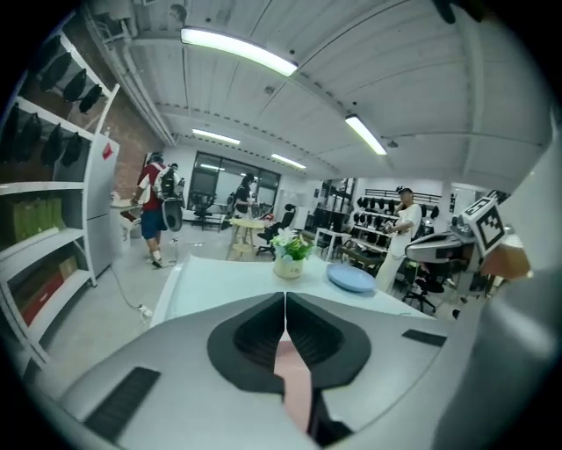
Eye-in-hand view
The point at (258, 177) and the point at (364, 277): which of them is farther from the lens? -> the point at (258, 177)
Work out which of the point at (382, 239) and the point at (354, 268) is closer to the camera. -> the point at (354, 268)
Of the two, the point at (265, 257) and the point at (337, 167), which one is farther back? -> the point at (337, 167)
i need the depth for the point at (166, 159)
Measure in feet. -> 10.4 ft
